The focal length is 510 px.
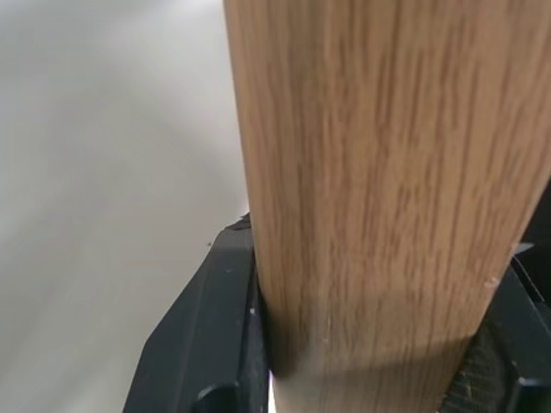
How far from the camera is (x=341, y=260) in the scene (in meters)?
0.058

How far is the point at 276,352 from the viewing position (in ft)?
0.245

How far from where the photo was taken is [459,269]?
58mm

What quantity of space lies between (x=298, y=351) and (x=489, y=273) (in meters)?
0.027

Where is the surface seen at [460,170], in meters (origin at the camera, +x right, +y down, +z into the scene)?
(0.019, -0.004, 0.052)

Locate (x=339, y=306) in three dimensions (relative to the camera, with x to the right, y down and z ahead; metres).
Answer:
(0.008, 0.012, 0.062)

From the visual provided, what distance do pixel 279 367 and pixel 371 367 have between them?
1.4 cm

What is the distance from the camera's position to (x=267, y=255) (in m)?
0.063

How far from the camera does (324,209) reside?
54mm

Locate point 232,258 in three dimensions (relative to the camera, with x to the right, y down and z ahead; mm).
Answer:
(-6, 7, 74)

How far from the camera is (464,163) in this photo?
51 millimetres

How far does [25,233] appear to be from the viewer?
6.27 inches

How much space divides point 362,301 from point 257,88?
0.028 meters

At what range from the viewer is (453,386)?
0.250ft

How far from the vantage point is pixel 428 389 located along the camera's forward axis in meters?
0.075

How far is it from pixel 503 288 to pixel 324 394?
0.099 ft
